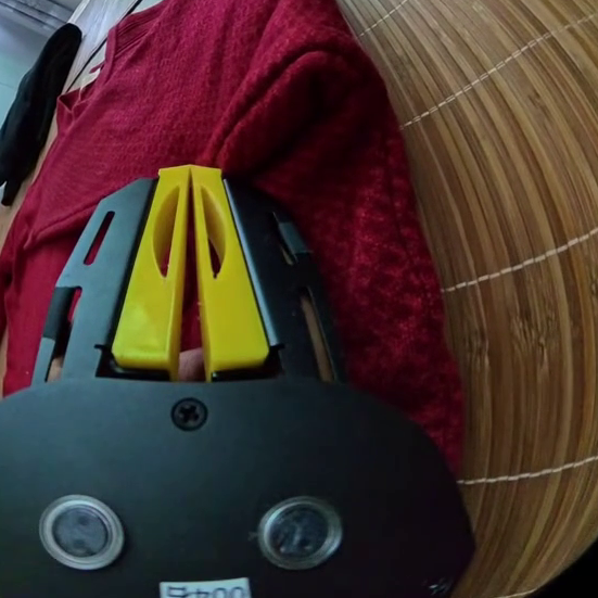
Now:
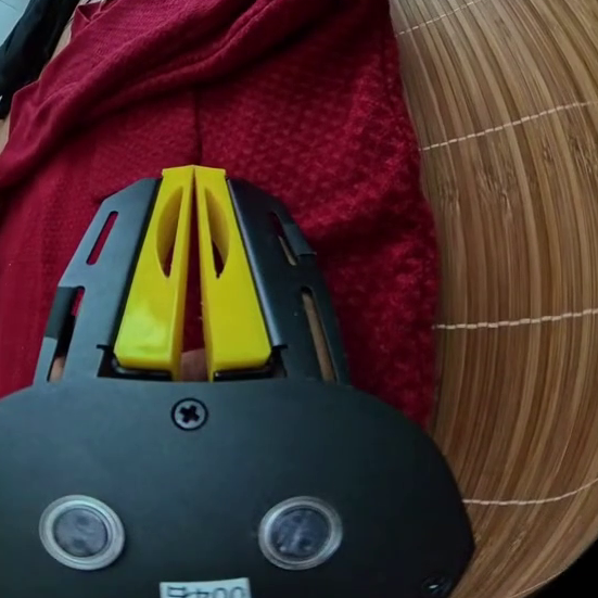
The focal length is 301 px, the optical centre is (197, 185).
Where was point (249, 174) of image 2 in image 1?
hidden
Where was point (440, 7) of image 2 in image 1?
[452, 78]
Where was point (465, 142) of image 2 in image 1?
[497, 281]
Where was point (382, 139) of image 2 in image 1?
[393, 300]
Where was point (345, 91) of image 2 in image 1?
[343, 231]
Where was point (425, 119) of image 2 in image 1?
[447, 251]
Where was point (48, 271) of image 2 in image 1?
hidden
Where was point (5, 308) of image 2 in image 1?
hidden
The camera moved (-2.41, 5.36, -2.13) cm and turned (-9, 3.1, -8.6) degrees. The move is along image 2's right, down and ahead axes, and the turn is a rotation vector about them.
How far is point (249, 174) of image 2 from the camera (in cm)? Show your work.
Match in image 1: hidden, so can't triangulate
Estimated depth ≈ 15.7 cm
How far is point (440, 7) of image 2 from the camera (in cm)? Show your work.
Match in image 1: (452, 78)
Lens distortion: too large to triangulate
Estimated depth ≈ 11.4 cm
